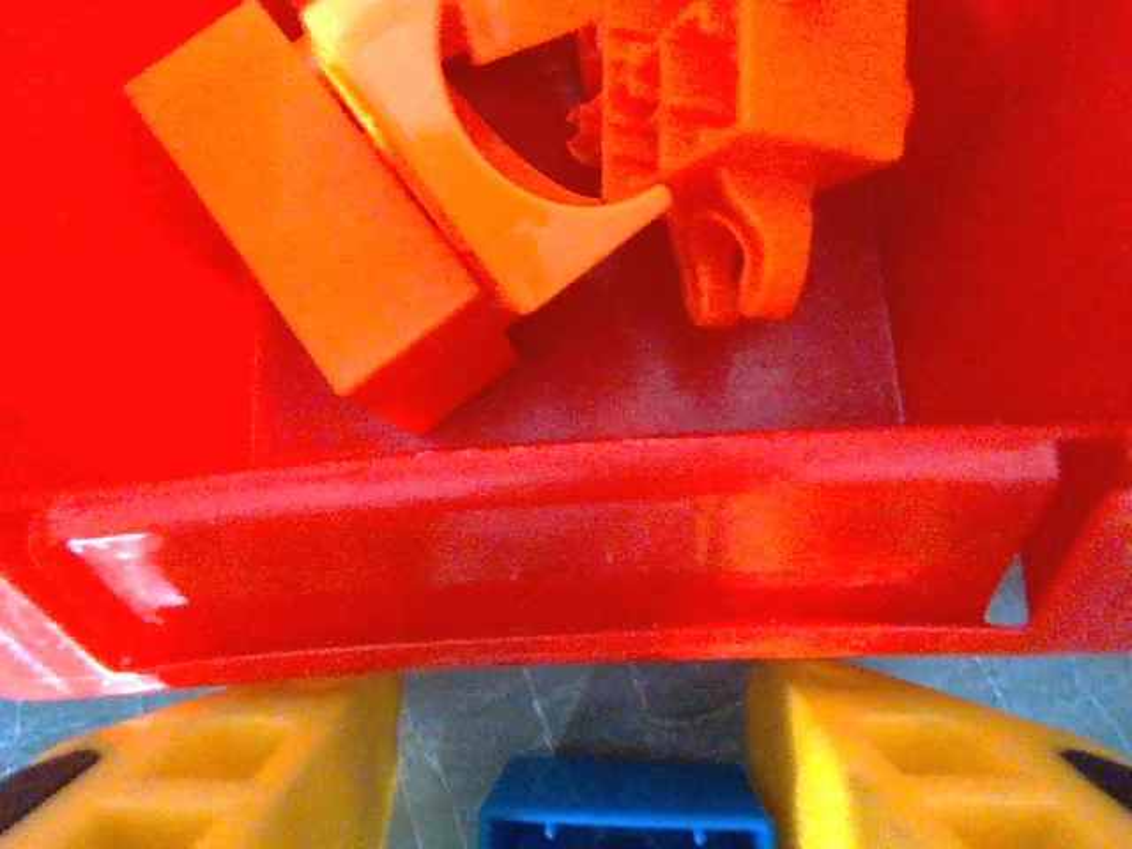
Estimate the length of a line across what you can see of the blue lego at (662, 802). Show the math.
Real span ≈ 3.2 cm
Opposite edges: (485, 802), (761, 802)
Span in the image = 761 - 485 = 276 px
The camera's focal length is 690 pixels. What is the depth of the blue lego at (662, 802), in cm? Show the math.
Depth = focal length · real span / span in the image = 690 · 3.2 / 276 = 8.0 cm
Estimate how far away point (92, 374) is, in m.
0.075
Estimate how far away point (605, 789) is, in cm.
8.5
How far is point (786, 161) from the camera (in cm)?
6.8
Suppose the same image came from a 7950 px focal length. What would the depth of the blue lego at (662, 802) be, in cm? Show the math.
Depth = focal length · real span / span in the image = 7950 · 3.2 / 276 = 92.2 cm
